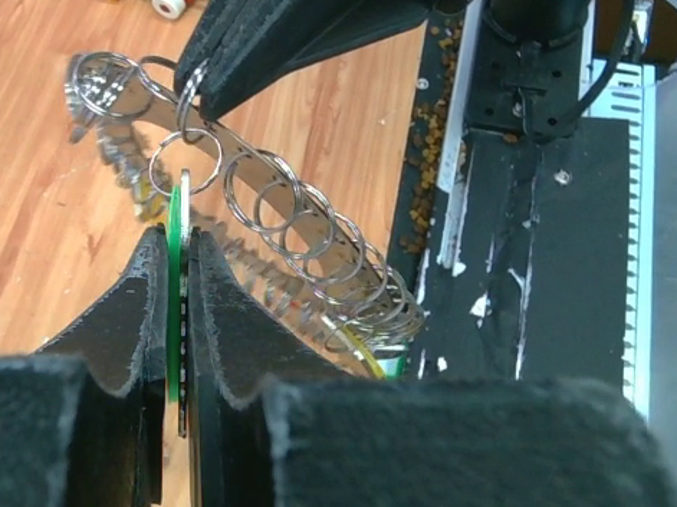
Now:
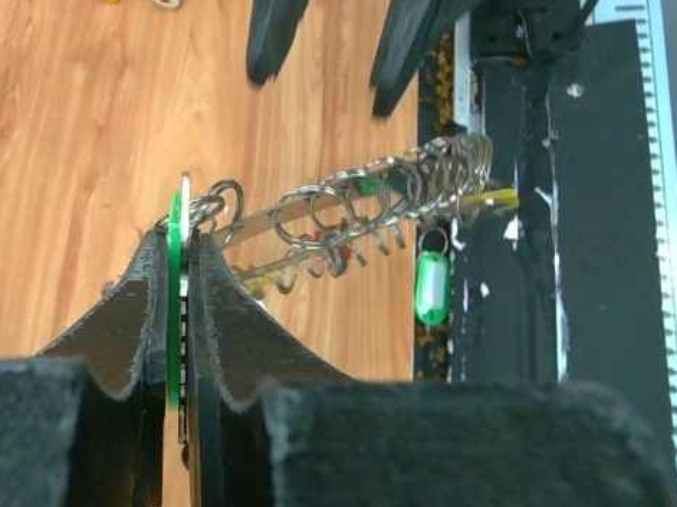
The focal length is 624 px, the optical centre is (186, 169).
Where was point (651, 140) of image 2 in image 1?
[631, 241]
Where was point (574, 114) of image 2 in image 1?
[558, 200]
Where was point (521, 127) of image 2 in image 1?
[503, 204]
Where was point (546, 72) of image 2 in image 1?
[537, 154]
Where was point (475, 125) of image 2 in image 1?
[457, 194]
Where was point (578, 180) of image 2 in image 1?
[554, 267]
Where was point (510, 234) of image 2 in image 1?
[477, 311]
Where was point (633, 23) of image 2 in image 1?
[626, 124]
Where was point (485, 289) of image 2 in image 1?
[442, 363]
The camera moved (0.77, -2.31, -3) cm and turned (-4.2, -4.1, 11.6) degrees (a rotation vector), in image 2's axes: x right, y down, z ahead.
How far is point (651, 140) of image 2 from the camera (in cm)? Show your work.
Same point in image 1: (631, 241)
Lens distortion: too large to triangulate
Estimated depth ~ 39.1 cm
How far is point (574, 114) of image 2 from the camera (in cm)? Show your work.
Same point in image 1: (558, 200)
Lens distortion: small
Without the rotation = (558, 200) rotated by (4.2, 4.1, -11.6) degrees = (616, 71)
Shift in y = 71 - 114 = -43 px
Pixels from centre = 71 - 169 = -98 px
Depth = (focal length * move down - pixels from centre * move ahead) / shift = (624 * (-2.31) - (-98) * (-3)) / (-43) = (-1441.44 - 294) / (-43) = -1735.44 / (-43) = 40.4 cm
